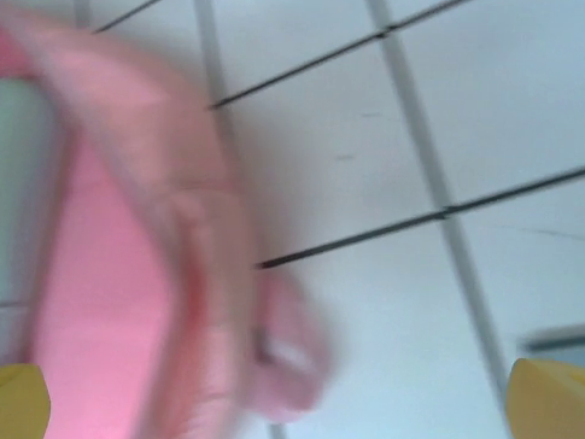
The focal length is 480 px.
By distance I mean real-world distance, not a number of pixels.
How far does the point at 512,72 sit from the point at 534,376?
0.558ft

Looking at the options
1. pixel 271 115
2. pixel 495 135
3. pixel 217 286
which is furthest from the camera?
pixel 271 115

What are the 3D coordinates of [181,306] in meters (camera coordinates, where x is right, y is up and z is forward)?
(-0.041, -0.032, 0.175)

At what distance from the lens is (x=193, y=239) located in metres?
0.18

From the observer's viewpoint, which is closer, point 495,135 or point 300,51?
point 495,135

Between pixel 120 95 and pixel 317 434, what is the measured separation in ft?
0.60

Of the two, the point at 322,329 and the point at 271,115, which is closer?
the point at 322,329

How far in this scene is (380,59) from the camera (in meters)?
0.24

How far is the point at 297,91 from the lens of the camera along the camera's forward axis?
0.846 feet

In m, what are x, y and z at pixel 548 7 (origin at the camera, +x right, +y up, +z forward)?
(0.115, 0.095, 0.217)

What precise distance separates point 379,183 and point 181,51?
159mm

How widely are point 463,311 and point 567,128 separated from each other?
0.09 m

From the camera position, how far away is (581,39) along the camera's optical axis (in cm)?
20.9

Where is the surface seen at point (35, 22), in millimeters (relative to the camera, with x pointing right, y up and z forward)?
(-146, 112, 259)

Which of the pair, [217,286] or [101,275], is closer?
[217,286]

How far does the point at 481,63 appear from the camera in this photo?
0.22 metres

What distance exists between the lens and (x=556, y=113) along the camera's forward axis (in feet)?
0.68

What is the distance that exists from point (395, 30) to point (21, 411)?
232 mm

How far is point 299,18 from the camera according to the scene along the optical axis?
268 mm

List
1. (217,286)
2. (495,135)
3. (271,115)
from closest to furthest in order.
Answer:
1. (217,286)
2. (495,135)
3. (271,115)

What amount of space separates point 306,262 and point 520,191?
0.10 m

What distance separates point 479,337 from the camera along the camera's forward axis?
0.654ft

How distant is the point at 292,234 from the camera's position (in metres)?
0.24
